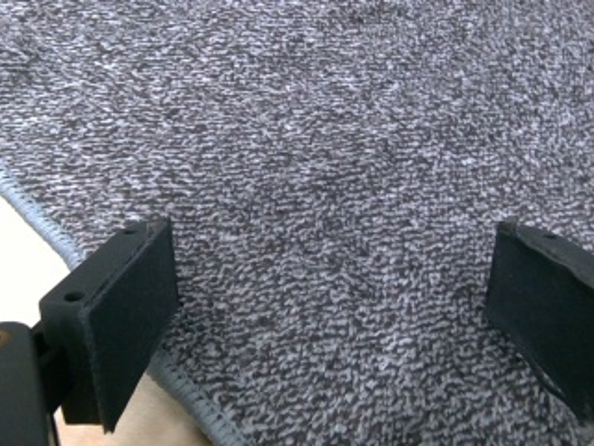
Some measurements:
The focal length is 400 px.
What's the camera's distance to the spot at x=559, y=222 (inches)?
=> Approximately 4.8 inches.
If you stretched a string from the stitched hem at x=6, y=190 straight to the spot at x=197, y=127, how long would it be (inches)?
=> Approximately 2.4 inches.
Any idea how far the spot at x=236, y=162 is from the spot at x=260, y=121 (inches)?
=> Approximately 0.7 inches.
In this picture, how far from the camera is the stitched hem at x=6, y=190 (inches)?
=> Approximately 4.8 inches.
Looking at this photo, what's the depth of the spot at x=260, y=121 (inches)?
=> Approximately 5.4 inches.
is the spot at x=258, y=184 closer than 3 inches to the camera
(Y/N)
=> N.
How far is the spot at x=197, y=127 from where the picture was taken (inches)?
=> Approximately 5.3 inches.
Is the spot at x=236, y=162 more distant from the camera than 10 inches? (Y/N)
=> N.
